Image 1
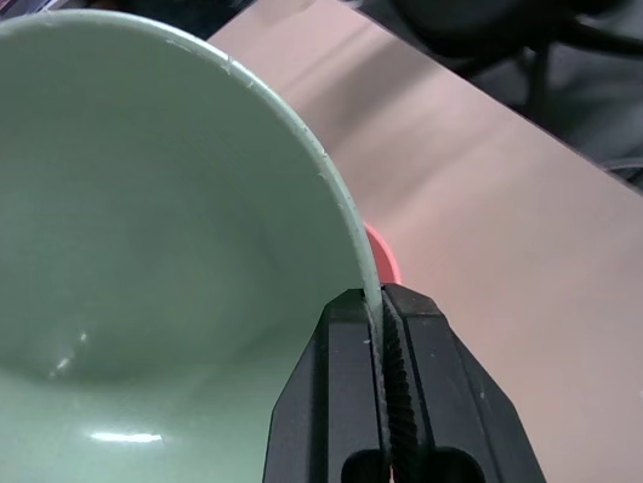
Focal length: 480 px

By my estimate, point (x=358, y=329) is 7.3 centimeters from the camera.
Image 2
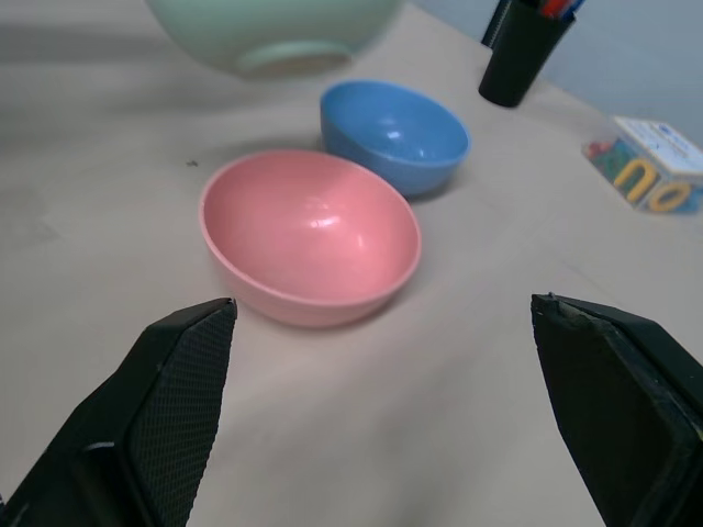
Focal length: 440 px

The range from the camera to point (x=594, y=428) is 7.3 centimeters.
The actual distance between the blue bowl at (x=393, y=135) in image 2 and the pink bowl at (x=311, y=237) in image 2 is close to 16.6 centimeters.
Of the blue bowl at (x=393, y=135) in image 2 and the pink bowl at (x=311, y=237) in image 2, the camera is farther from the blue bowl.
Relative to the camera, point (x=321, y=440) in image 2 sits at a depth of 22.6 centimeters.
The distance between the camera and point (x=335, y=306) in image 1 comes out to 7.9 centimeters.
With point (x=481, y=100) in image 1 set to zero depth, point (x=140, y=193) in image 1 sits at -19.9 centimeters.
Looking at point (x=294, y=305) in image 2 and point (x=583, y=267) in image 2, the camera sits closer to point (x=294, y=305) in image 2.
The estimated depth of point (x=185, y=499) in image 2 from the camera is 7.1 centimeters.
